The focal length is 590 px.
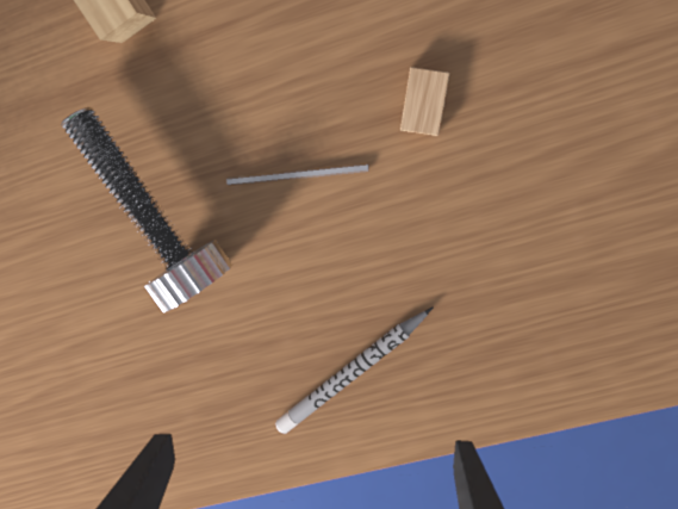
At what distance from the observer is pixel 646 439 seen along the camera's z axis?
1368mm

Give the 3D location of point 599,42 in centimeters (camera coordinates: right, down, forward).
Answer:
(13.7, -11.2, 30.6)

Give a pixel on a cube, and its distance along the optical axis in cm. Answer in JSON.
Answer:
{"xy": [113, 6], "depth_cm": 30.4}

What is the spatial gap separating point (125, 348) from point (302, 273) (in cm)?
13.1

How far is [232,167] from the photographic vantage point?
1.137 feet

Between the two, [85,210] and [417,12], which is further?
[85,210]

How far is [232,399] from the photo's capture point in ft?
1.282

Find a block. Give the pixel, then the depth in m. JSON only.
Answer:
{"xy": [424, 101], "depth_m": 0.313}

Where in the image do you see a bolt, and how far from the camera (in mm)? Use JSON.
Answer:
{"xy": [137, 200], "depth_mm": 325}

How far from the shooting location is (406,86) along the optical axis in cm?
32.3

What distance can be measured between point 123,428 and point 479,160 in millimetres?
296

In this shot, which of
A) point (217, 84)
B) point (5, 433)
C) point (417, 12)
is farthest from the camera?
point (5, 433)

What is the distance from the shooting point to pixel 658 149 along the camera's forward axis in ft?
1.041

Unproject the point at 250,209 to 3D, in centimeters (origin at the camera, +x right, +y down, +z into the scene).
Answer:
(-5.3, -2.7, 35.2)

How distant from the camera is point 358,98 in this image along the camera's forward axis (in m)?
0.328

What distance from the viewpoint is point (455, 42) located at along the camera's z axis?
31.4 cm

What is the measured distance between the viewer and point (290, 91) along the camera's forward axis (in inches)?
13.01

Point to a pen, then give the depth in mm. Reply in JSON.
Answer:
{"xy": [349, 372], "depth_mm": 364}

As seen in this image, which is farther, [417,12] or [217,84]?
[217,84]

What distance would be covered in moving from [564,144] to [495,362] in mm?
137

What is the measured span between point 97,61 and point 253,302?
0.548 ft
